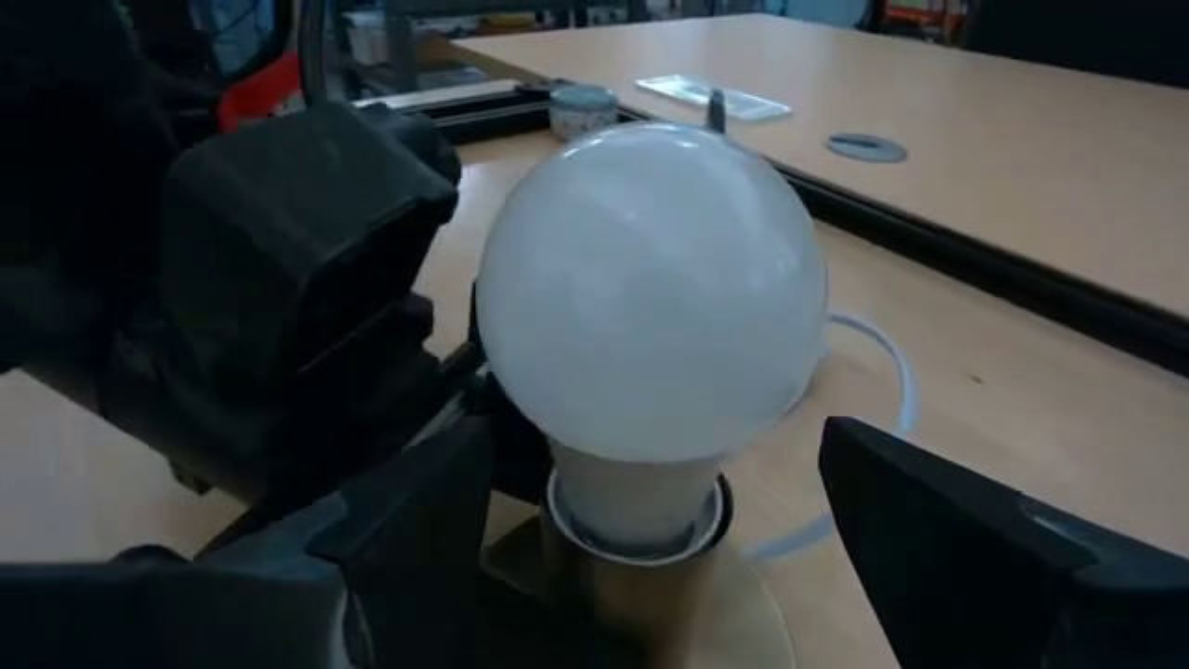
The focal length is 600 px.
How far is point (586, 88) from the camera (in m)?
0.560
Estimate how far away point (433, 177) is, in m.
0.126
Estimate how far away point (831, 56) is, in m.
0.929
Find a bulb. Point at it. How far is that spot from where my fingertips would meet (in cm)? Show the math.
Where the fingertips would meet: pixel (658, 438), depth ~ 10.9 cm
Bulb: pixel (651, 288), depth ~ 8.6 cm
Forward = object depth - fingertip depth = 8.6 - 10.9 = -2.3 cm
Right of the fingertips ~ -0.3 cm
Down from the fingertips ~ -2.5 cm
Straight-line distance = sqrt(forward**2 + right**2 + down**2) = sqrt((-2.3)**2 + (-0.3)**2 + (-2.5)**2) = 3.4 cm
